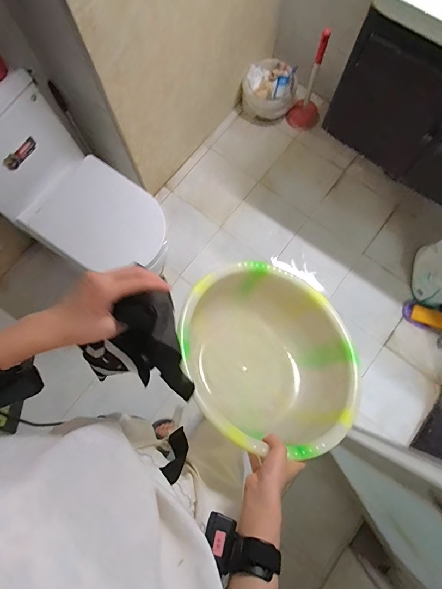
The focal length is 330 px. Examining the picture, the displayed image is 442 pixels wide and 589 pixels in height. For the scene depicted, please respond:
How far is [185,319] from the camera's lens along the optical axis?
23.92 inches

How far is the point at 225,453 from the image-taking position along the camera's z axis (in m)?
0.692

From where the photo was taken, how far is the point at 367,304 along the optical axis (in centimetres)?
149.6

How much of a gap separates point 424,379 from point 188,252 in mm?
1129

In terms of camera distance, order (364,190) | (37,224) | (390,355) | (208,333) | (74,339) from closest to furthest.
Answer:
(74,339) → (208,333) → (37,224) → (390,355) → (364,190)

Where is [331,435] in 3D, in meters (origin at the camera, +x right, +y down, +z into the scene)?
(0.196, 0.250, 0.593)

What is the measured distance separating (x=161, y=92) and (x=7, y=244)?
857mm

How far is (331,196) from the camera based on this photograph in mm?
1590

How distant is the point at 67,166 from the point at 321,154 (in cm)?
114.8

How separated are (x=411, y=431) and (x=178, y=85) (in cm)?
160.0

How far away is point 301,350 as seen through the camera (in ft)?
2.565

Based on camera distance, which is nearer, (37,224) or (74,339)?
(74,339)

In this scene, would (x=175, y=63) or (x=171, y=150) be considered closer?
(x=175, y=63)

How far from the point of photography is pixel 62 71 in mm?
1119

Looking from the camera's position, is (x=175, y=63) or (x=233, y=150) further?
(x=233, y=150)

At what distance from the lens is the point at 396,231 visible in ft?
4.992

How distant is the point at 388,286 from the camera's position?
4.889 feet

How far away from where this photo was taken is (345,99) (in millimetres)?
1124

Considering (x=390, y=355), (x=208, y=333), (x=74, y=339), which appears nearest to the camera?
(x=74, y=339)

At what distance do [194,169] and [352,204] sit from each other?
77.7 cm

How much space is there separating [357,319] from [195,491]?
1.185m

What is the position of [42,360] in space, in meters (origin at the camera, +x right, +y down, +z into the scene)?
(-0.681, 0.253, 1.276)

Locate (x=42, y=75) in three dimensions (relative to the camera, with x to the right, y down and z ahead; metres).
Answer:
(-0.590, -0.723, 1.102)
